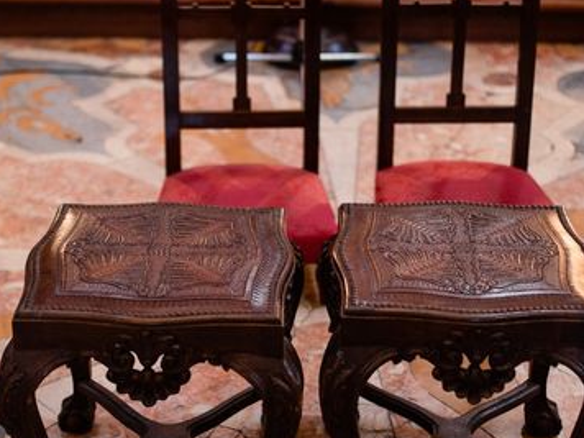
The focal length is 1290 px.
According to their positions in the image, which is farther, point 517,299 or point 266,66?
point 266,66

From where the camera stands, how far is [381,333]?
2.08m

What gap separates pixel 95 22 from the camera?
4964mm

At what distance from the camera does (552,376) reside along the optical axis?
2.83 m

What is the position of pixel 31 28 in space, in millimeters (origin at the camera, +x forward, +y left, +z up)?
(4978, 995, 729)

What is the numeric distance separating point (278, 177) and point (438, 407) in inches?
23.4

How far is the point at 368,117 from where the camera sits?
4163mm

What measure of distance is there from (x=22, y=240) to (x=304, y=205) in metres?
1.05

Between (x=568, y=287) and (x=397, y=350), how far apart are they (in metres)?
0.31

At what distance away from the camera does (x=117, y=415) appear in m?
2.48

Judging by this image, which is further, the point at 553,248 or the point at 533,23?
the point at 533,23

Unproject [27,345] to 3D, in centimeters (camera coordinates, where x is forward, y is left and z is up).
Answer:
(210, 43, -20)

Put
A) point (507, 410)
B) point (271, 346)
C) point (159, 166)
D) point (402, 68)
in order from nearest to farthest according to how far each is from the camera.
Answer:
point (271, 346) < point (507, 410) < point (159, 166) < point (402, 68)

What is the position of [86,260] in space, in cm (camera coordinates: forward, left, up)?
(222, 35, -7)

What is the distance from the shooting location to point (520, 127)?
113 inches

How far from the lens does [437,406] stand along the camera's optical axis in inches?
107

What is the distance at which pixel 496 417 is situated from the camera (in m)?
2.57

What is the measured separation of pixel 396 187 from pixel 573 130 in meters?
1.54

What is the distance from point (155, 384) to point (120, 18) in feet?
10.1

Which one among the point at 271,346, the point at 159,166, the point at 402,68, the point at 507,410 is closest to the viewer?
the point at 271,346

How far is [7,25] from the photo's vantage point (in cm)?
497

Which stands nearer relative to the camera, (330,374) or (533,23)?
(330,374)

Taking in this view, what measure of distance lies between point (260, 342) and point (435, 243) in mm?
396
